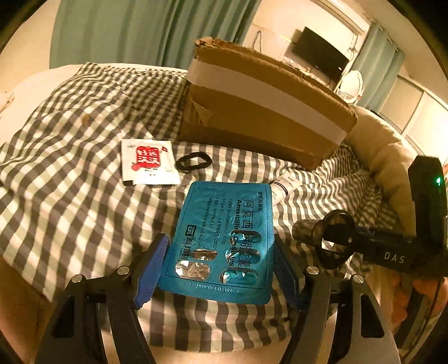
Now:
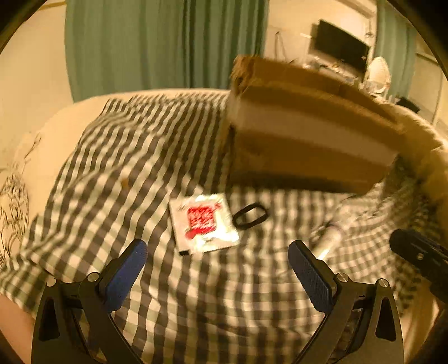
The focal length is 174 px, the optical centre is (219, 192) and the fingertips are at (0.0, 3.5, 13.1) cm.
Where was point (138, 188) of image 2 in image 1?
[95, 126]
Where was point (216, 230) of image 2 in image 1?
[159, 167]
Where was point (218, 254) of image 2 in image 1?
[159, 190]
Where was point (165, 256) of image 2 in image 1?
[110, 179]
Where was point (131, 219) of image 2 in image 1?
[84, 148]
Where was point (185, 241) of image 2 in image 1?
[130, 172]
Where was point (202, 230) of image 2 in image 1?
[147, 165]
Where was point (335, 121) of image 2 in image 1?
[283, 89]
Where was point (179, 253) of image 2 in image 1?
[124, 182]
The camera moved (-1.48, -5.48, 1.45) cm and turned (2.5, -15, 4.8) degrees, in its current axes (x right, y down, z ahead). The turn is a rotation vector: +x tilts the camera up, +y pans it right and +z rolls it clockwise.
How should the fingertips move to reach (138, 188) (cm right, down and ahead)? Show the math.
Same point in image 1: (95, 126)
Lens distortion: too large to triangulate
Depth by eye ≈ 17.3 cm
Right of the camera ≈ -8.8 cm
Down from the camera ≈ -0.4 cm
Offset = (right, down, depth) - fingertips = (-8.8, -0.4, 17.3) - (0.0, 3.5, 13.1) = (-8.8, -3.9, 4.2) cm
Is that point where the fingertips would close? no
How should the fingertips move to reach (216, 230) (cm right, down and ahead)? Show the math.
Same point in image 1: (159, 167)
Lens distortion: small
Corrected for the turn = (159, 167) rotated by (-2.5, 15, -4.8) degrees = (205, 179)
Shift in y = 179 - 230 = -51 px
Pixels from centre = 179 - 192 = -13 px
Depth = (focal length × move down - pixels from centre × move ahead) / shift = (174 × (-5.48) - (-13) × 1.45) / (-51) = (-953.52 - (-18.85)) / (-51) = -934.67 / (-51) = 18.3 cm
Right of the camera = (x - centre x) × depth / focal length = (216 - 219) × 18.3 / 174 = -0.3 cm
Down from the camera = (y - centre y) × depth / focal length = (230 - 192) × 18.3 / 174 = 4.0 cm
Offset = (right, down, depth) - fingertips = (-0.3, 4.0, 18.3) - (0.0, 3.5, 13.1) = (-0.3, 0.5, 5.2) cm
Is that point where the fingertips would close? no
